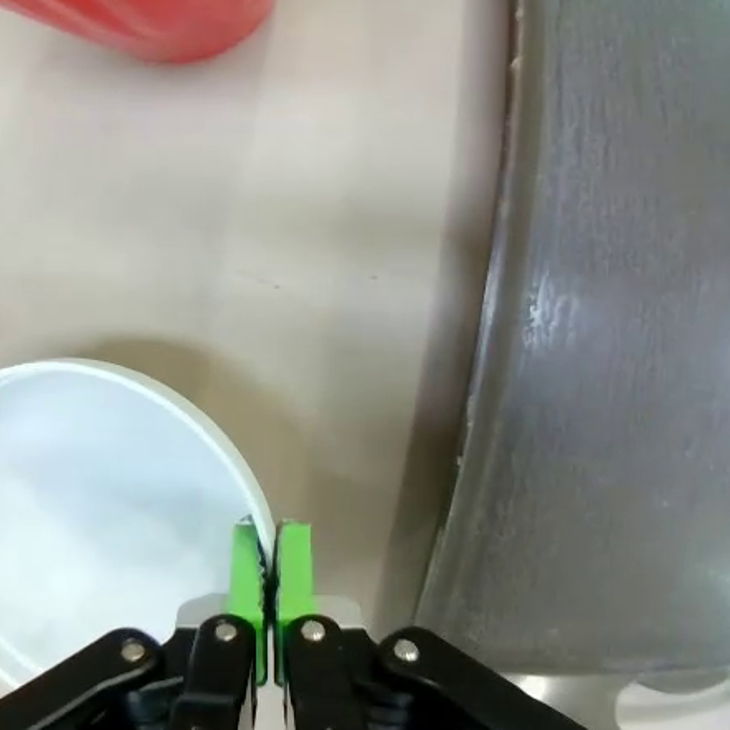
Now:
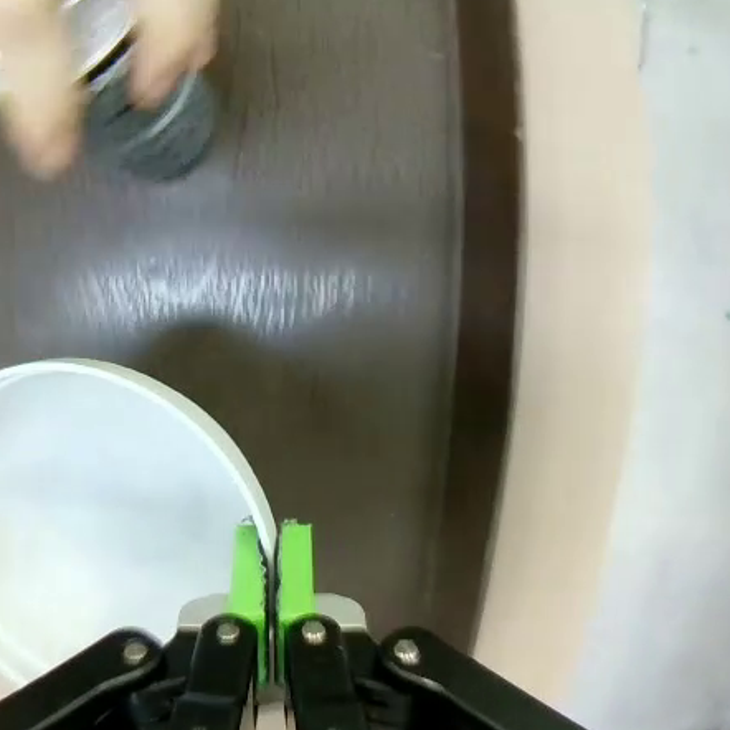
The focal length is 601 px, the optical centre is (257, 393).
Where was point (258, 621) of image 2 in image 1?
on the gripper
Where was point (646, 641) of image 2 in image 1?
hidden
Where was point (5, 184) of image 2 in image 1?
[687, 97]
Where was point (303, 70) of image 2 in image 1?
out of view
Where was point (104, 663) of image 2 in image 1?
on the gripper
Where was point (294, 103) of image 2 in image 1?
out of view
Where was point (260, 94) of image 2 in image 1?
out of view
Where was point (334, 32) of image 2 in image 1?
out of view
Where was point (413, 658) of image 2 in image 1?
on the gripper
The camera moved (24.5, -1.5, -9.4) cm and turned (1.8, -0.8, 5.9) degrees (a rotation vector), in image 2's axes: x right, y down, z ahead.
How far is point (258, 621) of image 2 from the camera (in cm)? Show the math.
In image 1: it moves with the camera, so can't triangulate
Estimated depth ≈ 10.9 cm
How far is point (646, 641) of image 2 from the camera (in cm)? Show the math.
In image 1: hidden, so can't triangulate
Estimated depth ≈ 114.7 cm
